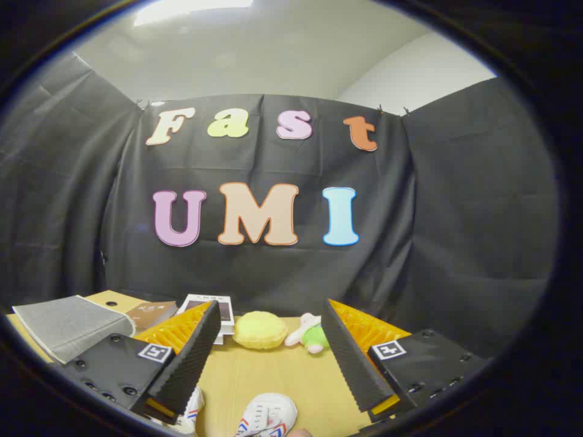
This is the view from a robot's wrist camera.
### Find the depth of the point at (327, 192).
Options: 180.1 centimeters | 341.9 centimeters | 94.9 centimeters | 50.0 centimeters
94.9 centimeters

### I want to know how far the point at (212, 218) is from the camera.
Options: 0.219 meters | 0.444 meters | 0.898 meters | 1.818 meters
0.898 meters

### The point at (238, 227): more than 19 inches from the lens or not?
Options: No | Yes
Yes

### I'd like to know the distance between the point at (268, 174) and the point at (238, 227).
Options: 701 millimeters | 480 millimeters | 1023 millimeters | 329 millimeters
329 millimeters

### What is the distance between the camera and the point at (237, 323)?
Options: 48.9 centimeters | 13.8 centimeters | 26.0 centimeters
48.9 centimeters

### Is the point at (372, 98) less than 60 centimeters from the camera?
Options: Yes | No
No

